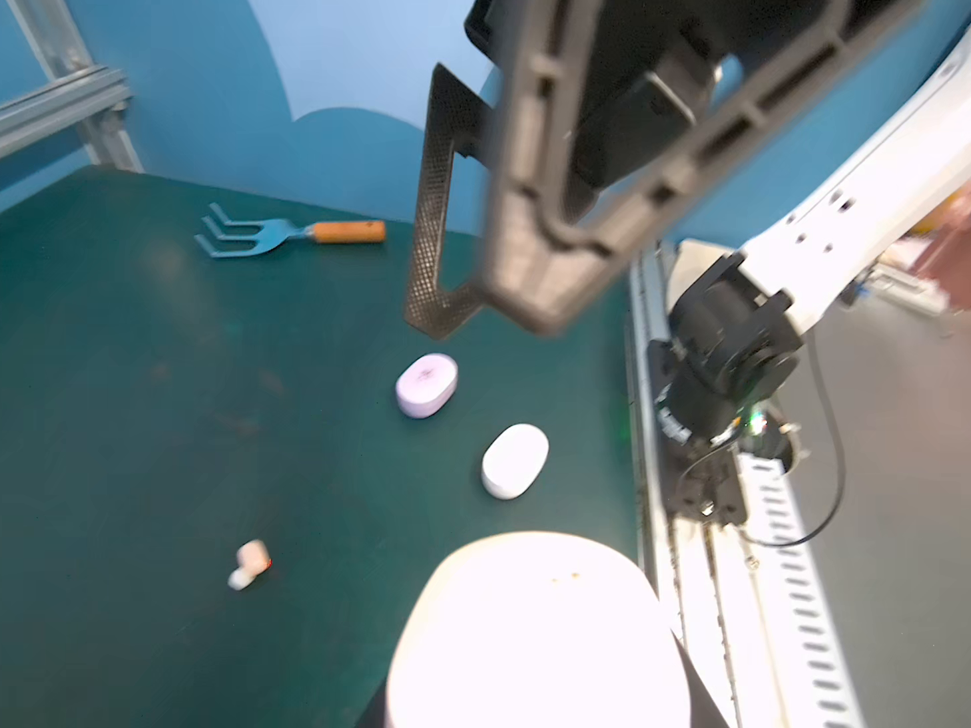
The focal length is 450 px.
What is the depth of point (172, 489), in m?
0.33
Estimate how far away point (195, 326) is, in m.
0.43
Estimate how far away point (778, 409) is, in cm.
47.0
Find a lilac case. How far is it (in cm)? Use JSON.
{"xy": [425, 385], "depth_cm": 39.1}
